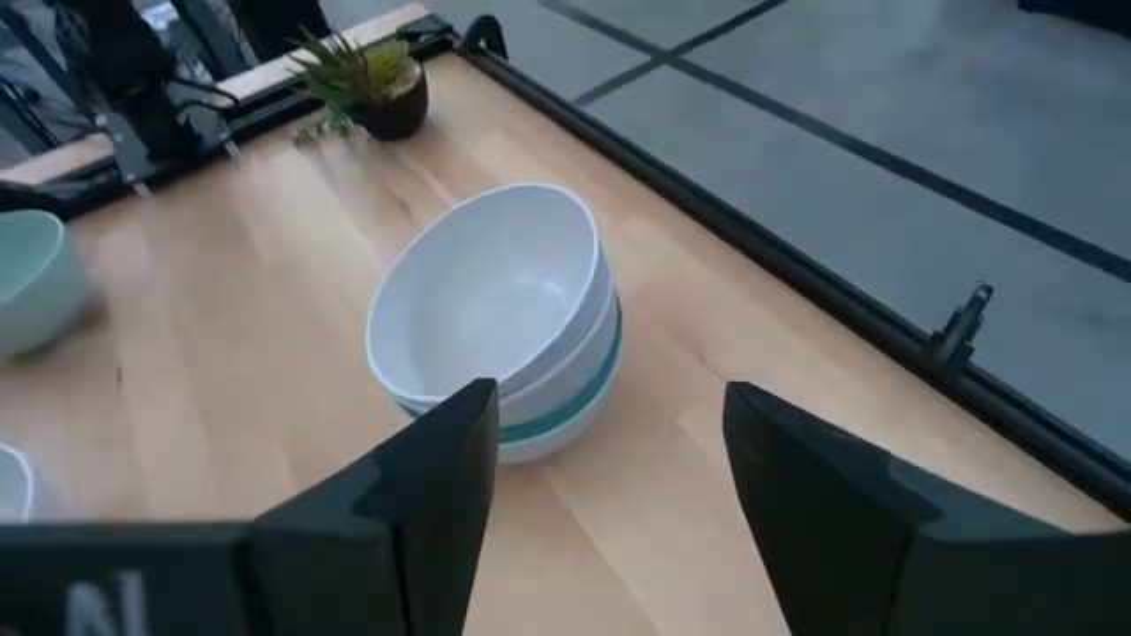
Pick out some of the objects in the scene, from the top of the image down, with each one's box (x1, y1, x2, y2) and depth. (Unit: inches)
potted succulent plant: [292, 34, 429, 141]; 24.0 in
white bowl: [366, 184, 611, 410]; 15.0 in
teal bowl: [0, 210, 90, 359]; 18.8 in
white bowl: [498, 286, 619, 428]; 11.9 in
teal bowl: [399, 295, 624, 463]; 12.7 in
white bowl: [498, 318, 624, 463]; 13.0 in
white bowl: [0, 443, 62, 525]; 14.6 in

